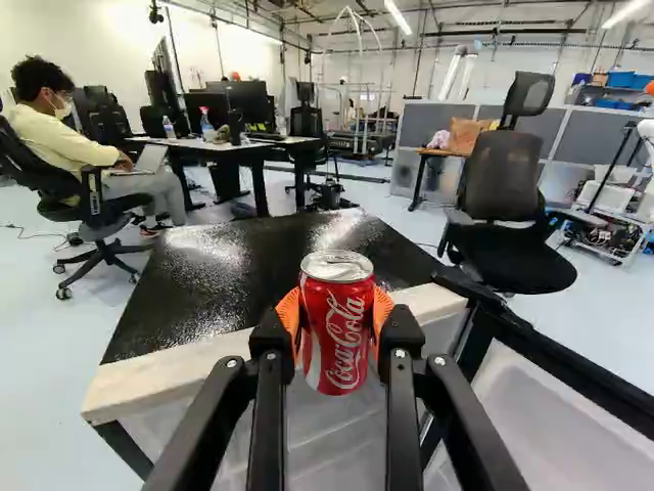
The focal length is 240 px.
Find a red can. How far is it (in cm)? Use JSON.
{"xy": [348, 307], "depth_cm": 16.3}
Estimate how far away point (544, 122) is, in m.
2.610
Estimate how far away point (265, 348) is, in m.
0.130
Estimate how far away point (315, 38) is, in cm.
657.1
